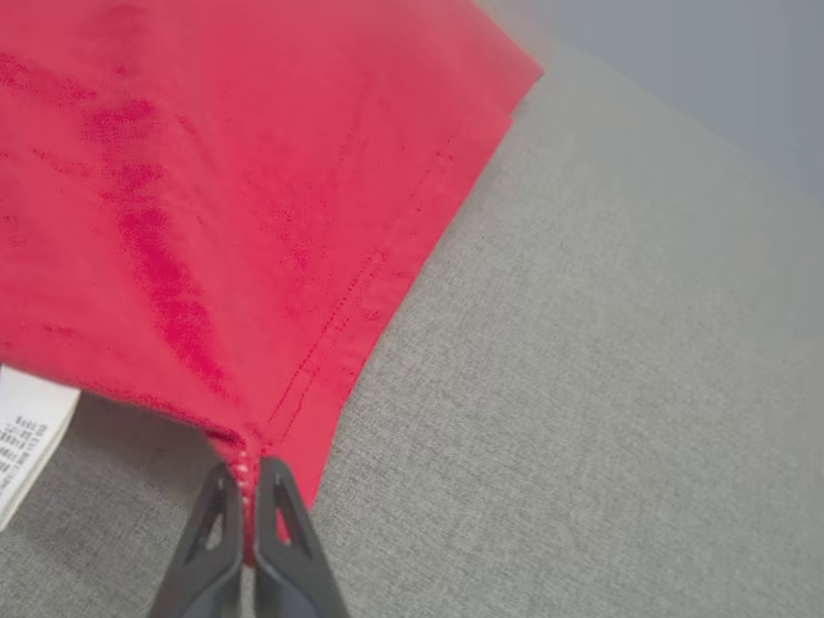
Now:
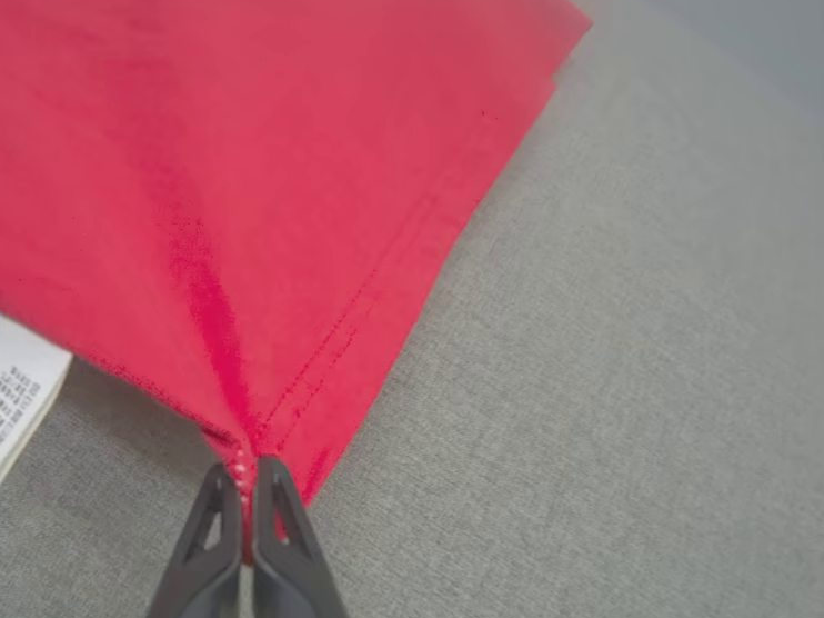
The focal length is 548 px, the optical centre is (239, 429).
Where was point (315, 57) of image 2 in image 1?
[278, 124]
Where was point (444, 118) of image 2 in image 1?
[410, 187]
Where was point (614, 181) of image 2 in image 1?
[580, 248]
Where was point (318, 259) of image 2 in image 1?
[282, 339]
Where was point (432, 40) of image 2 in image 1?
[396, 107]
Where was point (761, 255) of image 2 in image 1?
[725, 320]
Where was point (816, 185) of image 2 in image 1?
[773, 245]
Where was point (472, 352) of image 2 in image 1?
[445, 434]
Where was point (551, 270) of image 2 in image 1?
[521, 343]
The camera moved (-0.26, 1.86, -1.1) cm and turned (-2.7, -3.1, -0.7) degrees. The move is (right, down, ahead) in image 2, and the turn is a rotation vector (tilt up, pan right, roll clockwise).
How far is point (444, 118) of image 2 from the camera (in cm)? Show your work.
Same point in image 1: (410, 187)
Lens distortion: small
Corrected for the turn = (410, 187) rotated by (2.7, 3.1, 0.7) degrees = (451, 153)
Parallax in y = 153 - 118 = 35 px
Pixels from centre = 153 - 429 = -276 px
Depth = (focal length * move down - pixels from centre * move ahead) / parallax = (548 * 1.86 - (-276) * (-1.1)) / 35 = (1019.28 - 303.6) / 35 = 715.68 / 35 = 20.4 cm
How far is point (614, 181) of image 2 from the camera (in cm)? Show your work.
Same point in image 1: (580, 248)
Lens distortion: too large to triangulate
Depth by eye: about 21.0 cm
